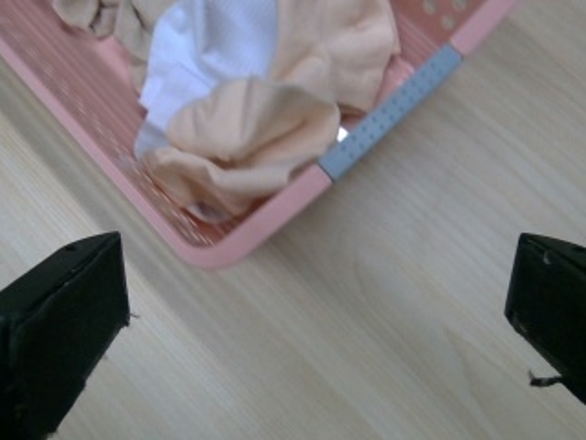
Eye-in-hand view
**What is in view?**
A basket holding some crumpled cloth items sits on a wood-grain surface, with dark gripper fingers at the photo's edges.

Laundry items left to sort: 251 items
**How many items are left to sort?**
251 items.

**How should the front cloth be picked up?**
Pinch a raised fold and lift gently.

**What margin of depth does the spot at (x=506, y=99) have over the spot at (x=561, y=356)? Answer in mm.**
180 mm

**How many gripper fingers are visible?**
Two.

**For the spot at (x=394, y=215) and the peach cloth at (x=260, y=129), which is farther from the camera?**
the spot at (x=394, y=215)

**Depth reading at the spot at (x=330, y=103)? Answer in mm.**
193 mm

